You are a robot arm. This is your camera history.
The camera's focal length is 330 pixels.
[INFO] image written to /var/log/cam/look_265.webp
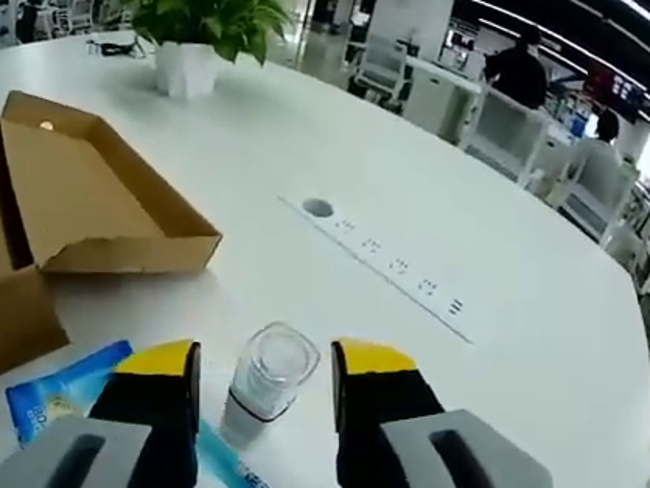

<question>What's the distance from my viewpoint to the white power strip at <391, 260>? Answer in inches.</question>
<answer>Roughly 15.3 in</answer>
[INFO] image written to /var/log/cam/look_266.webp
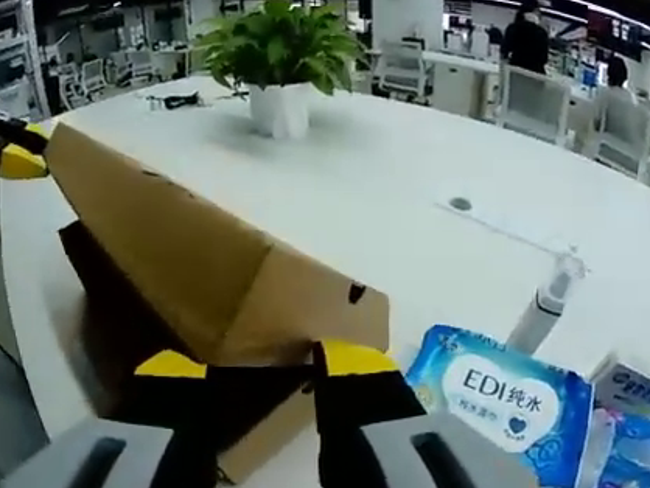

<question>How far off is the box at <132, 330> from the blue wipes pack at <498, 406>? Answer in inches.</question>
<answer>Roughly 13.4 in</answer>
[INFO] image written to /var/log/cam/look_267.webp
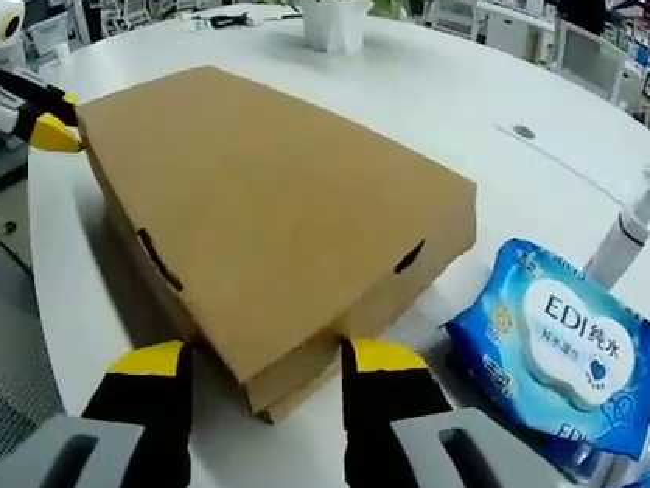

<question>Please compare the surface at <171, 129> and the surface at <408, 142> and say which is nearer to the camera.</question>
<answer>The surface at <171, 129></answer>
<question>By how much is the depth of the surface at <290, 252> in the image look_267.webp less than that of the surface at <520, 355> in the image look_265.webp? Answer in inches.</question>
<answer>8.0 in</answer>
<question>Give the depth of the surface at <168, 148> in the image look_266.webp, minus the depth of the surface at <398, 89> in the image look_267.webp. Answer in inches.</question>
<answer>7.6 in</answer>
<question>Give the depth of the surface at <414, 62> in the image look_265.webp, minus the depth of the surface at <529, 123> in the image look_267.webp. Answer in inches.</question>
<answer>87.5 in</answer>
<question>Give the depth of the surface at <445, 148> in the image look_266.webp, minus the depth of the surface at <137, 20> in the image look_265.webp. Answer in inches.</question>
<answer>8.8 in</answer>
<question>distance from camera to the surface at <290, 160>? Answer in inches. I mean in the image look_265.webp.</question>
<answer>Roughly 20.2 in</answer>
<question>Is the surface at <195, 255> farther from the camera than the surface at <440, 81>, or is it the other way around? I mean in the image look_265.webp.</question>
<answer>The surface at <440, 81></answer>
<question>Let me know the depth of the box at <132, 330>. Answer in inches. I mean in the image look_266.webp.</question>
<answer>Roughly 11.3 in</answer>
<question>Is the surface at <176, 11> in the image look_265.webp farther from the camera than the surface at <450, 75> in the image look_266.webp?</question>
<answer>No</answer>
